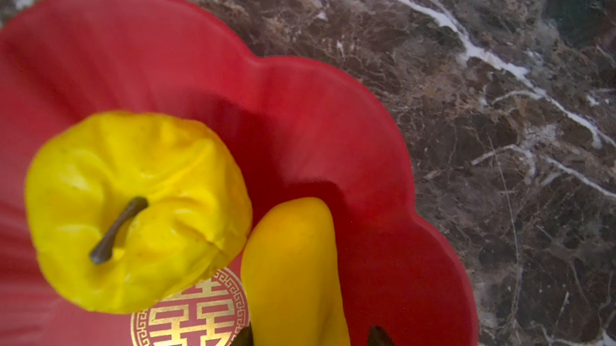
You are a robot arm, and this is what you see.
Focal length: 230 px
Input: In normalised coordinates running from -1 at the right edge to +1 at the left edge, is the gold emblem's horizontal coordinate positive or negative?
Output: positive
Input: For the longest reach from an image edge to the red flower bowl seen at 87,54, should the arm enter from the left or right edge?
Output: right
Input: Would shifting the gripper to the left, as the camera sees it, shrink its sideways misalignment with the gold emblem?
Output: yes
